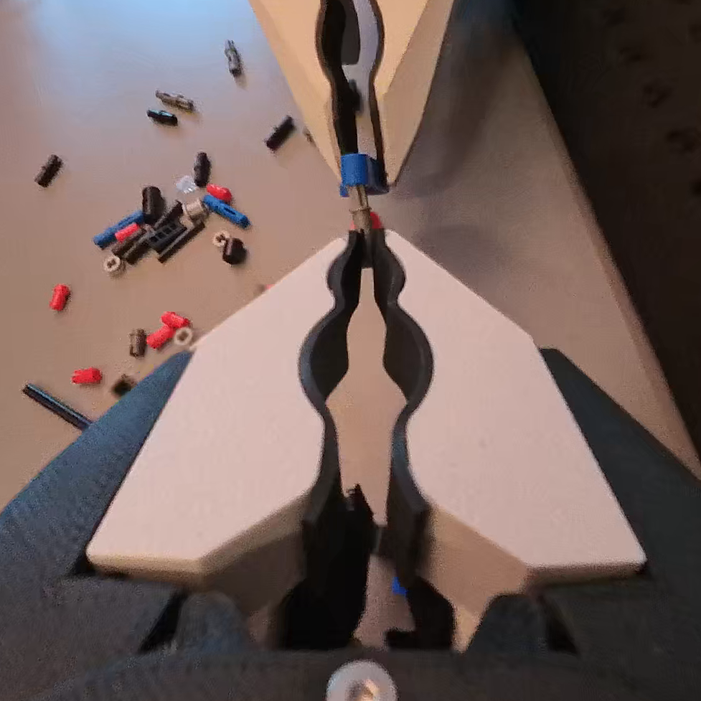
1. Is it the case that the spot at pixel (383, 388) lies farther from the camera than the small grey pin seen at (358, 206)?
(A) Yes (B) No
A
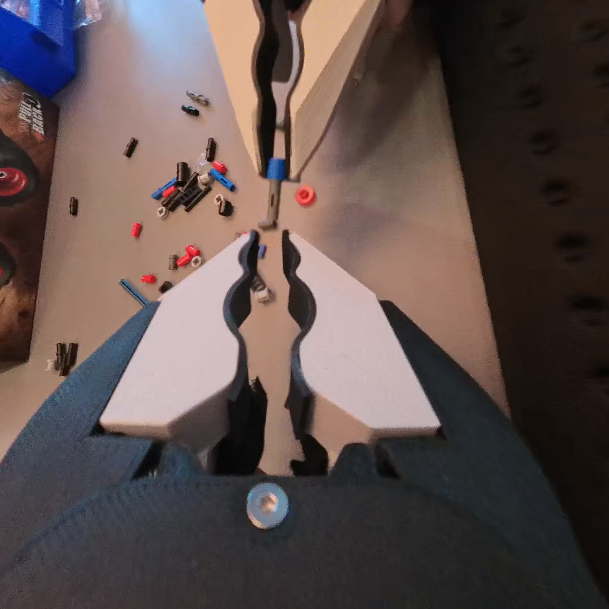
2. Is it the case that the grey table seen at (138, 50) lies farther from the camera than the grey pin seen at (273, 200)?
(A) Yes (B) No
A
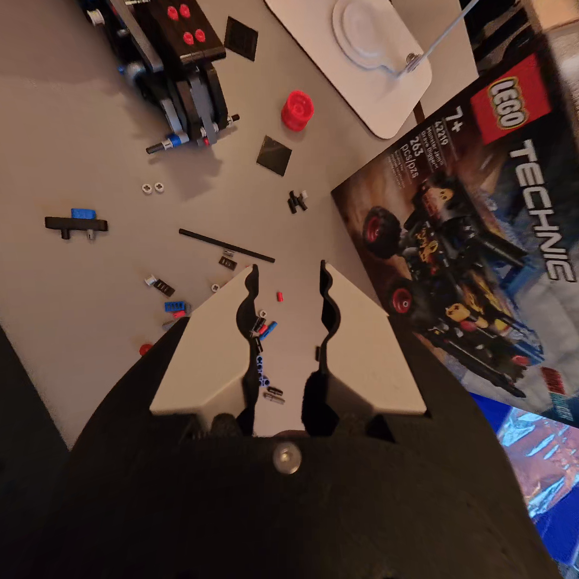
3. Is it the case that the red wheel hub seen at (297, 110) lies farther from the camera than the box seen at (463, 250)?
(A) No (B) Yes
B
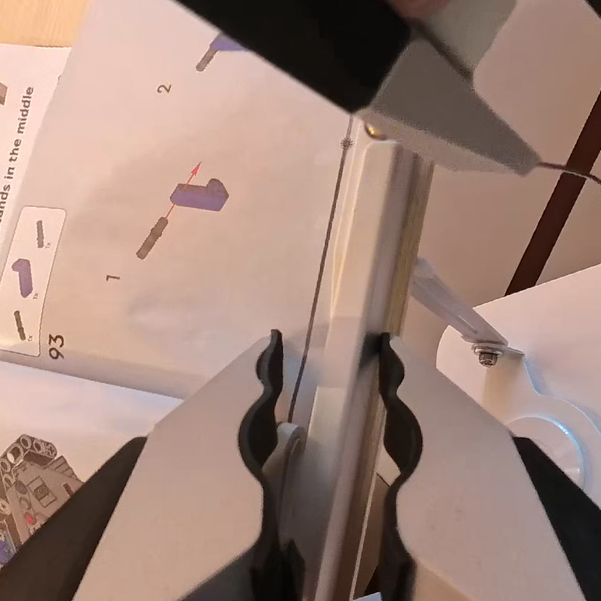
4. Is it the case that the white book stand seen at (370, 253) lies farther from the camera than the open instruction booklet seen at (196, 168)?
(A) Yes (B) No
B
